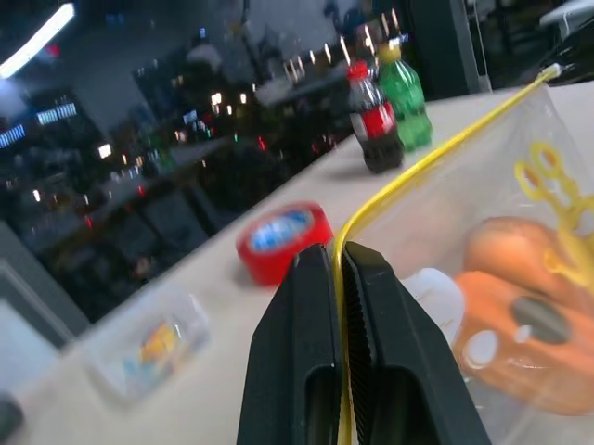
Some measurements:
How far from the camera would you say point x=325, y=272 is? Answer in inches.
~3.1 in
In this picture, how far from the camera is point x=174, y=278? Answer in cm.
~50.3 cm
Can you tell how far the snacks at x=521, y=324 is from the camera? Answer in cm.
~13.2 cm
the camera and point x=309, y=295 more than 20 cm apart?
no
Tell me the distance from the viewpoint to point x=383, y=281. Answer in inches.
~2.9 in
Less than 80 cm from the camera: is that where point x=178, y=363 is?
yes
